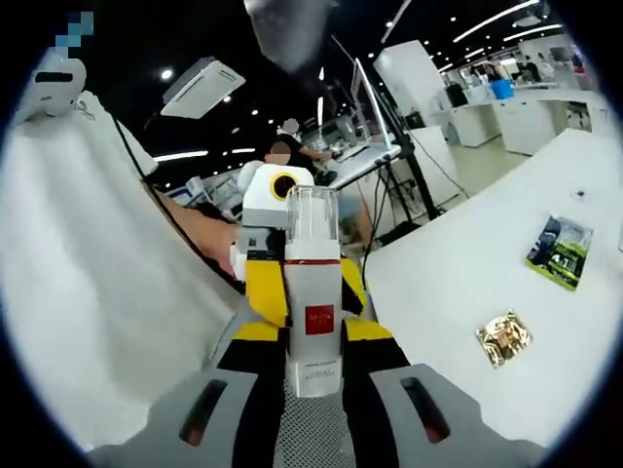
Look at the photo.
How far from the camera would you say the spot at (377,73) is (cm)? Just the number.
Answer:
384.7
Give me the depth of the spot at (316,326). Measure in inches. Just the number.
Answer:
3.5
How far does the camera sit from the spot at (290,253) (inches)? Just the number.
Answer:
3.9
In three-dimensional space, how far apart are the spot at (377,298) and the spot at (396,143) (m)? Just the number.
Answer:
0.471
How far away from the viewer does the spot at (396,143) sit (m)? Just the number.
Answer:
0.561
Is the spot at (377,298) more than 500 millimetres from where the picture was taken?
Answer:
no
